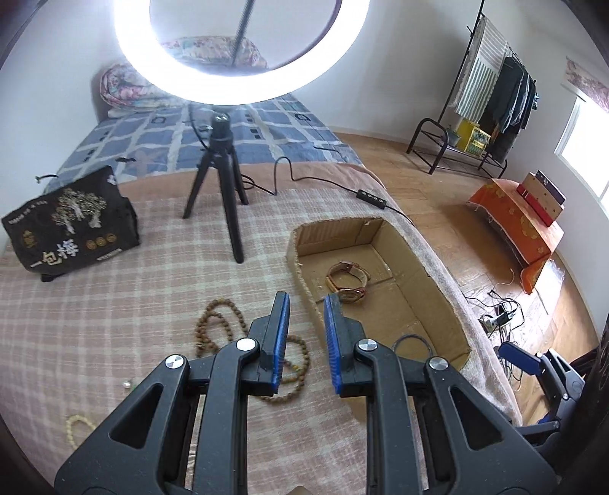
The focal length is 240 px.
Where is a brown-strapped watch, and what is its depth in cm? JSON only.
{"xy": [347, 294], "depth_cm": 30.3}
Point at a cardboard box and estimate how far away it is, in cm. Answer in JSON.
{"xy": [402, 301], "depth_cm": 33.2}
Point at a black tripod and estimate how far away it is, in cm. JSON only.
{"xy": [220, 155], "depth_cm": 26.9}
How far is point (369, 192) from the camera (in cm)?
53.2
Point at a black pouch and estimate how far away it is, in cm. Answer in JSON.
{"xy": [104, 227], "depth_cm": 24.2}
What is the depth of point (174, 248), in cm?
32.0
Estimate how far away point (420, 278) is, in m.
0.32
